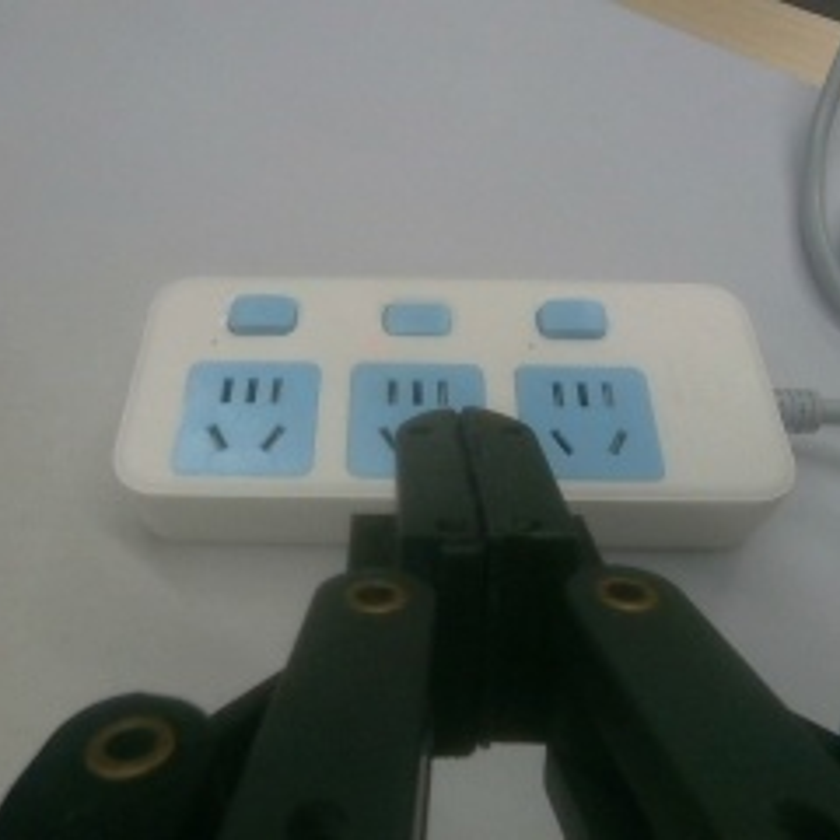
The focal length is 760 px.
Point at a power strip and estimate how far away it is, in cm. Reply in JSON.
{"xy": [285, 372], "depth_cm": 19.8}
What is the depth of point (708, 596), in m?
0.196
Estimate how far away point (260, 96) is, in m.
0.312
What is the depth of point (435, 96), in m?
0.313
